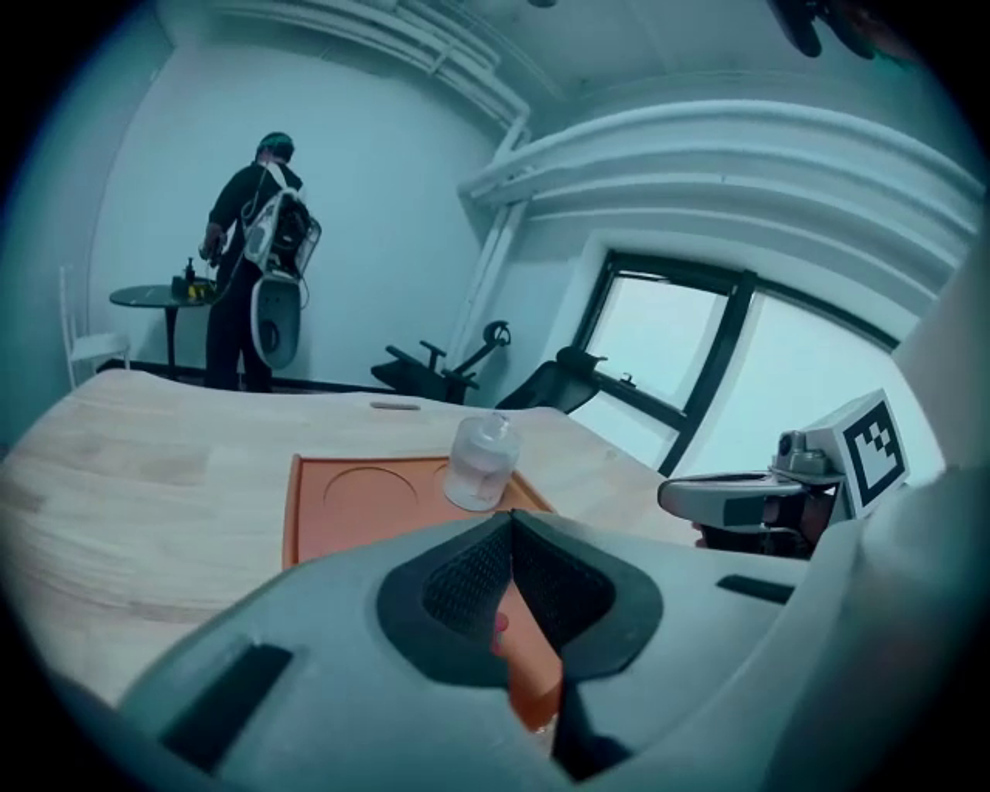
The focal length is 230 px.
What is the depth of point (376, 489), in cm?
18.9
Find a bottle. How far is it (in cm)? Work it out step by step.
Pixel: (486, 441)
Edges: (450, 452), (513, 470)
Apparent span = √((513 − 450)² + (470 − 452)²) = 66 px
Real span ≈ 5.9 cm
Depth = focal length × real span / apparent span = 230 × 5.9 / 66 = 20.6 cm
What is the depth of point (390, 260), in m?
1.55
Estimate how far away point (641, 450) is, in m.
1.23
